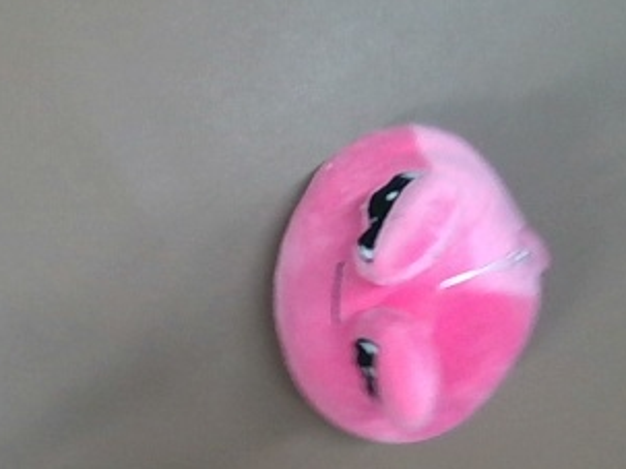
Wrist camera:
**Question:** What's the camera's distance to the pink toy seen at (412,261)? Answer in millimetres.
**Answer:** 377 mm

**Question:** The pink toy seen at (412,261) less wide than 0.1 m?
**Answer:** Nope

